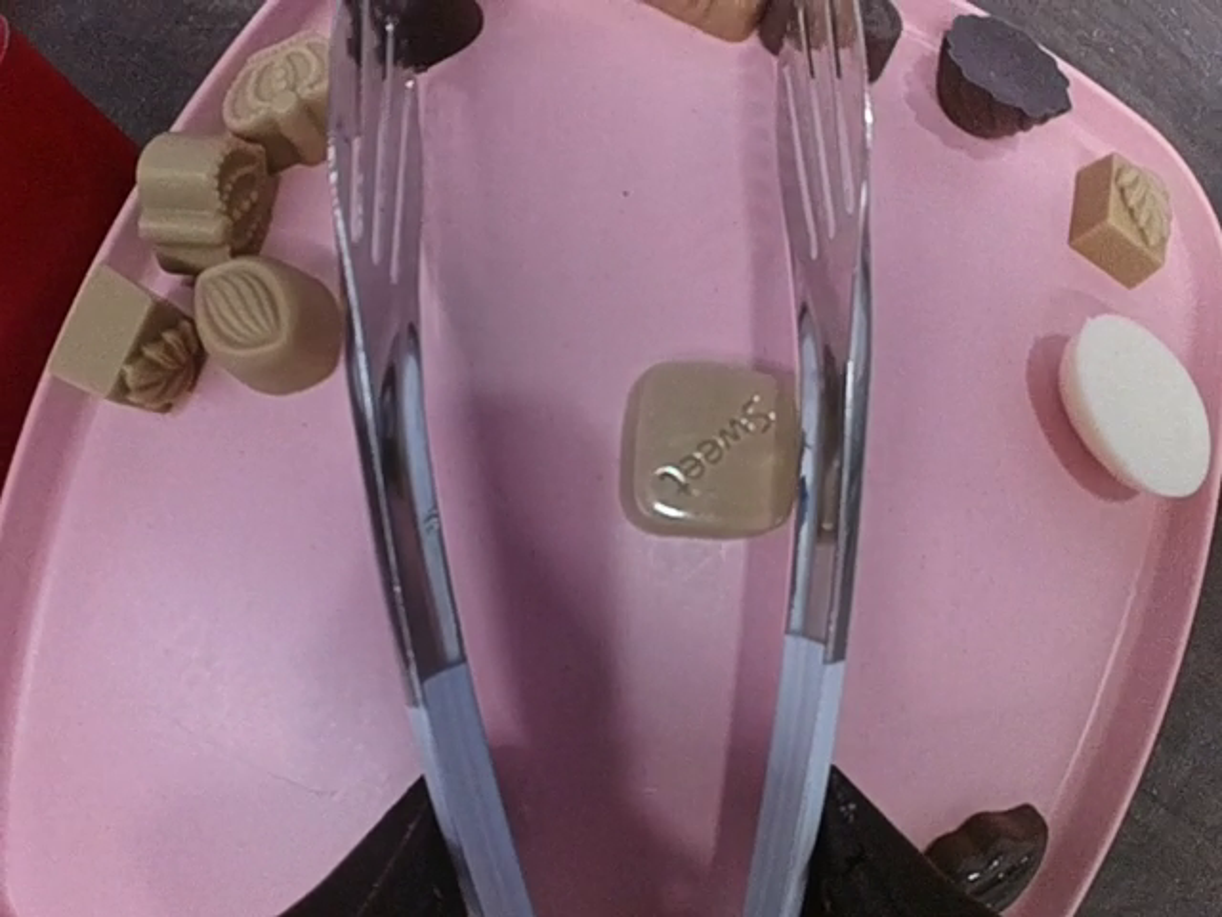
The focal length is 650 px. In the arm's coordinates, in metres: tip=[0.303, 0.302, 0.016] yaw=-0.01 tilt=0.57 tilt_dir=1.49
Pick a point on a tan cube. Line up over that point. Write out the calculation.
Tan cube: at (1123, 214)
Going straight down, the gripper lands at: (630, 792)
Error right in the image ≈ 0.104 m
Error up in the image ≈ 0.102 m
Image right, in the arm's axes = (cos(yaw), sin(yaw)) = (cos(-0.01), sin(-0.01)) = (1.000, -0.010)
Image up, in the arm's axes = (-sin(yaw), cos(yaw)) = (0.010, 1.000)
Move = error right × image right + error up × image up = 0.104 × (1.000, -0.010) + 0.102 × (0.010, 1.000) = (0.105, 0.101) m
New position = tip + move = (0.303, 0.302) + (0.105, 0.101) = (0.408, 0.403) m
Distance to move = √(0.105² + 0.101²) = 0.146 m
Lined up before moving (within 0.02 m)? 0.146 ≥ 0.02, so no
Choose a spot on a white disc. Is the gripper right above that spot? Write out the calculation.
White disc: at (1138, 405)
Going straight down, the gripper lands at: (630, 792)
Error right in the image ≈ 0.094 m
Error up in the image ≈ 0.061 m
Image right, in the arm's axes = (cos(yaw), sin(yaw)) = (cos(-0.01), sin(-0.01)) = (1.000, -0.010)
Image up, in the arm's axes = (-sin(yaw), cos(yaw)) = (0.010, 1.000)
Move = error right × image right + error up × image up = 0.094 × (1.000, -0.010) + 0.061 × (0.010, 1.000) = (0.095, 0.060) m
New position = tip + move = (0.303, 0.302) + (0.095, 0.060) = (0.398, 0.362) m
Distance to move = √(0.095² + 0.060²) = 0.112 m
Lined up (within 0.02 m)? 0.112 ≥ 0.02, so no
